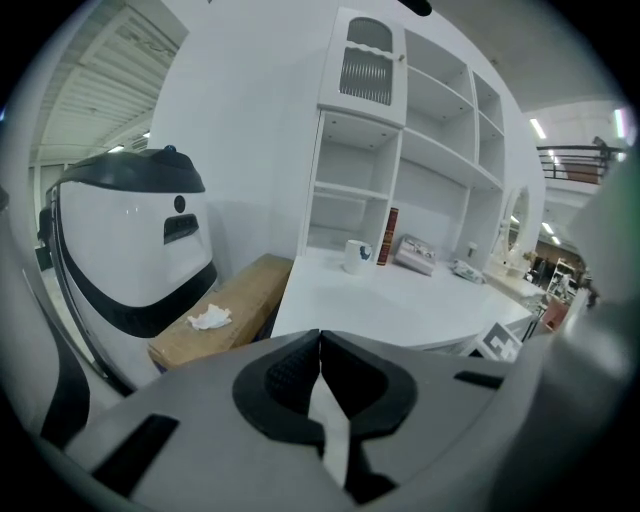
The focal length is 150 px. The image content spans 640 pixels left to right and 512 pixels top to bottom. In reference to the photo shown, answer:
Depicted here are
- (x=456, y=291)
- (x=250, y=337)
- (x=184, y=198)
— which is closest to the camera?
(x=250, y=337)

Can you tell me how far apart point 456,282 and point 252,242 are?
3.360ft

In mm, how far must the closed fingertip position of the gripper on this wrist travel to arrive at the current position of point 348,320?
173

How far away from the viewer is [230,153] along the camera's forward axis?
635 mm

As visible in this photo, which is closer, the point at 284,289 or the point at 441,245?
the point at 284,289

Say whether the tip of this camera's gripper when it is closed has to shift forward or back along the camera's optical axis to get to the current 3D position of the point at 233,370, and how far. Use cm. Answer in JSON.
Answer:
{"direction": "back", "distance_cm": 5.7}

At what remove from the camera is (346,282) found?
0.405 metres

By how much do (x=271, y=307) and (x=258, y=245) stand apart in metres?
0.472

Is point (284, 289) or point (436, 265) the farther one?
point (436, 265)

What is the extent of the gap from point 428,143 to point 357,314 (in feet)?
2.181

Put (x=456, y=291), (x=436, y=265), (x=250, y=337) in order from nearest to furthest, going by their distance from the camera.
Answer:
(x=250, y=337) → (x=456, y=291) → (x=436, y=265)

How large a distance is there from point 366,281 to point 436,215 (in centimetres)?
71.7

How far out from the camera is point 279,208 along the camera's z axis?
0.739m

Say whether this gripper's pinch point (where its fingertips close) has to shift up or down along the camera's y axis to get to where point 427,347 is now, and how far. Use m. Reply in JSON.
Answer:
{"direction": "down", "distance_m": 0.112}

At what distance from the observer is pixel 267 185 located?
0.700m

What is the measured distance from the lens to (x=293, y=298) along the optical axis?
30.4cm

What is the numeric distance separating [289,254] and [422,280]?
643 millimetres

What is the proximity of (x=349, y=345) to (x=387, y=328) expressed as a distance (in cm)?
21.8

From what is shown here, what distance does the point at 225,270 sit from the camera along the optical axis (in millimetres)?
850

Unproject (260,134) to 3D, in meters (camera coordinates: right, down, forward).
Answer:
(-0.294, -0.611, 0.611)

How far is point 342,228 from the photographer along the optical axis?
2.490 feet

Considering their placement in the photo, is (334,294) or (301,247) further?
(301,247)

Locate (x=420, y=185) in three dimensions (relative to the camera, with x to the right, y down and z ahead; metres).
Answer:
(0.556, -0.387, 0.695)

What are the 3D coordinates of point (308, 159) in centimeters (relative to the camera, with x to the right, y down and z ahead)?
(-3.4, -31.0, 43.8)

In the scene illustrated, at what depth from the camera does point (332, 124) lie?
1.476ft

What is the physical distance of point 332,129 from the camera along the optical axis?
0.489 meters

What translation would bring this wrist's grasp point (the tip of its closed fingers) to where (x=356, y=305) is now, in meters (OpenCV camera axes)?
(0.072, 0.054, 0.202)
